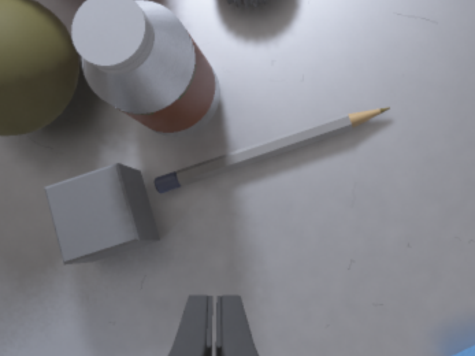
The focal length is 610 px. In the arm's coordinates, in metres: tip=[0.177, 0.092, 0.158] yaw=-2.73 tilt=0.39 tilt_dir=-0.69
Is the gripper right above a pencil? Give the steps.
Pencil: at (263, 149)
Where the gripper would land: (278, 277)
Offset right in the image ≈ -0.008 m
Offset up in the image ≈ 0.068 m
Image right, in the arm's axes = (cos(yaw), sin(yaw)) = (cos(-2.73), sin(-2.73)) = (-0.916, -0.400)
Image up, in the arm's axes = (-sin(yaw), cos(yaw)) = (0.400, -0.916)
Move = offset right × image right + offset up × image up = -0.008 × (-0.916, -0.400) + 0.068 × (0.400, -0.916) = (0.035, -0.059) m
Target = tip + move = (0.177, 0.092) + (0.035, -0.059) = (0.212, 0.033) m
Length of the move = √(0.035² + (-0.059)²) = 0.069 m
Lined up (within 0.02 m)? 0.069 ≥ 0.02, so no
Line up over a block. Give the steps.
Block: at (101, 214)
Where the gripper would land: (278, 277)
Offset right in the image ≈ -0.084 m
Offset up in the image ≈ 0.031 m
Image right, in the arm's axes = (cos(yaw), sin(yaw)) = (cos(-2.73), sin(-2.73)) = (-0.916, -0.400)
Image up, in the arm's axes = (-sin(yaw), cos(yaw)) = (0.400, -0.916)
Move = offset right × image right + offset up × image up = -0.084 × (-0.916, -0.400) + 0.031 × (0.400, -0.916) = (0.089, 0.005) m
Target = tip + move = (0.177, 0.092) + (0.089, 0.005) = (0.266, 0.097) m
Length of the move = √(0.089² + 0.005²) = 0.089 m
Lined up already (within 0.02 m)? 0.089 ≥ 0.02, so no
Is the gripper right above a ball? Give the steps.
Ball: at (3, 63)
Where the gripper would land: (278, 277)
Offset right in the image ≈ -0.124 m
Offset up in the image ≈ 0.100 m
Image right, in the arm's axes = (cos(yaw), sin(yaw)) = (cos(-2.73), sin(-2.73)) = (-0.916, -0.400)
Image up, in the arm's axes = (-sin(yaw), cos(yaw)) = (0.400, -0.916)
Move = offset right × image right + offset up × image up = -0.124 × (-0.916, -0.400) + 0.100 × (0.400, -0.916) = (0.154, -0.042) m
Target = tip + move = (0.177, 0.092) + (0.154, -0.042) = (0.331, 0.050) m
Length of the move = √(0.154² + (-0.042)²) = 0.160 m
Lined up (within 0.02 m)? 0.160 ≥ 0.02, so no
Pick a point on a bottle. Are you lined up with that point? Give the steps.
Bottle: at (145, 63)
Where the gripper would land: (278, 277)
Offset right in the image ≈ -0.048 m
Offset up in the image ≈ 0.091 m
Image right, in the arm's axes = (cos(yaw), sin(yaw)) = (cos(-2.73), sin(-2.73)) = (-0.916, -0.400)
Image up, in the arm's axes = (-sin(yaw), cos(yaw)) = (0.400, -0.916)
Move = offset right × image right + offset up × image up = -0.048 × (-0.916, -0.400) + 0.091 × (0.400, -0.916) = (0.080, -0.064) m
Target = tip + move = (0.177, 0.092) + (0.080, -0.064) = (0.257, 0.028) m
Length of the move = √(0.080² + (-0.064)²) = 0.102 m
Lined up (within 0.02 m)? 0.102 ≥ 0.02, so no
